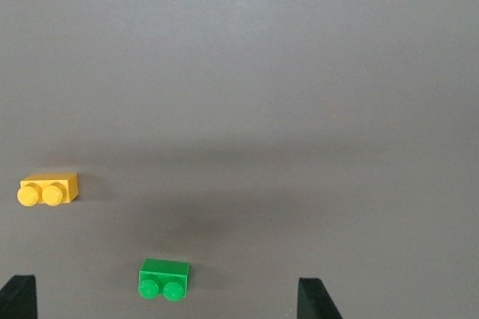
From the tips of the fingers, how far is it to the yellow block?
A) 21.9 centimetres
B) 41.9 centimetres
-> B
